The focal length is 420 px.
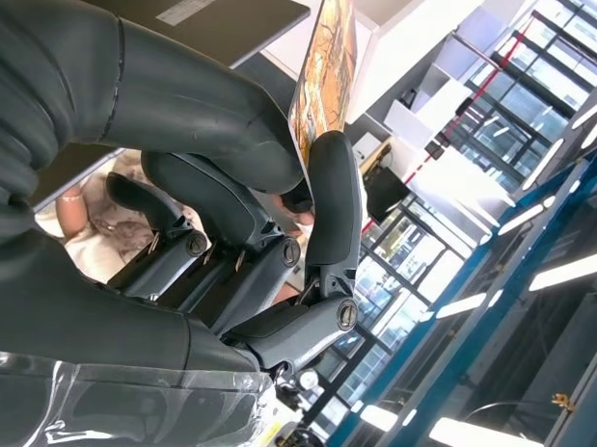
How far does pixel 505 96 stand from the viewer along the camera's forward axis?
6195mm

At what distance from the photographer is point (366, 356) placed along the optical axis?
21.590 ft

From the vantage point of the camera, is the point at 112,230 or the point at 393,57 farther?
the point at 112,230

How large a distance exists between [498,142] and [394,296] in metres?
2.87

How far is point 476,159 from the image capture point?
6298 millimetres

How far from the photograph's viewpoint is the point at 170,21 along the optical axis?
40.9cm

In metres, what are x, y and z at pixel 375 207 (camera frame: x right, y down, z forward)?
(0.612, -0.126, 3.272)

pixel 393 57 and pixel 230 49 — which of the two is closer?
pixel 230 49

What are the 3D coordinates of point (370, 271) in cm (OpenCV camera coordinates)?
(115.1, 75.7, 655.7)

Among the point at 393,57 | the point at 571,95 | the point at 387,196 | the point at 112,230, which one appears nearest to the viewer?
the point at 393,57

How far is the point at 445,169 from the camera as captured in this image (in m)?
6.40

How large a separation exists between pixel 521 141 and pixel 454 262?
83.27 inches

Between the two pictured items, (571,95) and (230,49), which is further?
(571,95)

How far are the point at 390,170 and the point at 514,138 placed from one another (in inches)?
158.62

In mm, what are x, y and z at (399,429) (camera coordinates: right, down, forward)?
(1007, 2047, 4056)

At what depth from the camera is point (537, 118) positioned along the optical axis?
20.065 feet

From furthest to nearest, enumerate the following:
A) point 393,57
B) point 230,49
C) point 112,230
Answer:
point 112,230, point 393,57, point 230,49

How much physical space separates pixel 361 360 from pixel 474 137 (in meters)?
3.94

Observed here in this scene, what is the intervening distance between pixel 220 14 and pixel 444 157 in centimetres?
648.3

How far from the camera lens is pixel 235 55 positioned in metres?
0.36

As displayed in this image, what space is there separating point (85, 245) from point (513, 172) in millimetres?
6540

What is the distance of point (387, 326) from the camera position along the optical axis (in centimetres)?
652.4

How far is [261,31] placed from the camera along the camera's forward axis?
381mm
